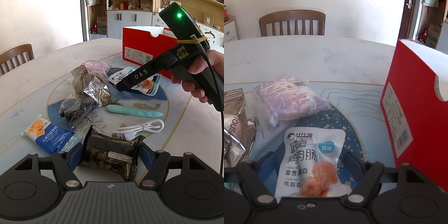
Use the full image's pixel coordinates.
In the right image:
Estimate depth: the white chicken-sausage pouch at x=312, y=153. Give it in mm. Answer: about 141 millimeters
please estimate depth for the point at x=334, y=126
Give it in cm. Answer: about 20 centimeters
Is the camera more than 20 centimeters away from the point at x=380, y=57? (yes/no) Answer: yes
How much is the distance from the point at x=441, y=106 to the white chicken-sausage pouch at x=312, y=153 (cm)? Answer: about 12 centimeters
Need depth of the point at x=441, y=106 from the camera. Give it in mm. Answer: about 101 millimeters
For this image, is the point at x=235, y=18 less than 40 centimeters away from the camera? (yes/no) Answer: no
